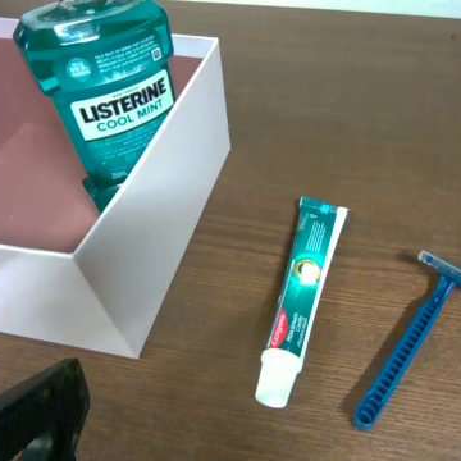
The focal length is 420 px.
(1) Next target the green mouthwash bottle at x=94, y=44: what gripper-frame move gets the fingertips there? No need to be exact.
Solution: 10 cm left; 7 cm up; 15 cm forward.
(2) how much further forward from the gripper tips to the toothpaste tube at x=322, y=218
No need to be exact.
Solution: About 19 cm.
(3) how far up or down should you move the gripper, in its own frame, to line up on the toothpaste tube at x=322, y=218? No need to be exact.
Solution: 4 cm down.
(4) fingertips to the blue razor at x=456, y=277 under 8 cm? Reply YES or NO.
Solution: NO.
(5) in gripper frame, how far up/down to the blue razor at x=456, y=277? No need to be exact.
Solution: 6 cm down.
